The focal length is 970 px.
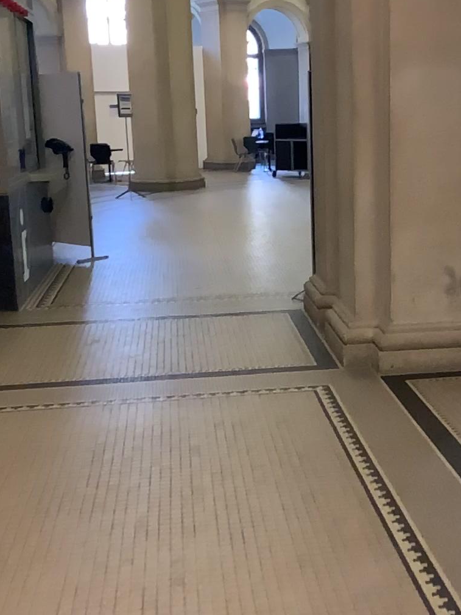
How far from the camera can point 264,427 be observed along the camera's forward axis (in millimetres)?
4684

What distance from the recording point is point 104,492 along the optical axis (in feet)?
13.2

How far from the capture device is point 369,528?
355 centimetres

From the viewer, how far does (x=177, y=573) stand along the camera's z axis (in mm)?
3292

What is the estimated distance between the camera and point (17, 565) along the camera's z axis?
3424 millimetres

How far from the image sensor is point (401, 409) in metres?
4.88
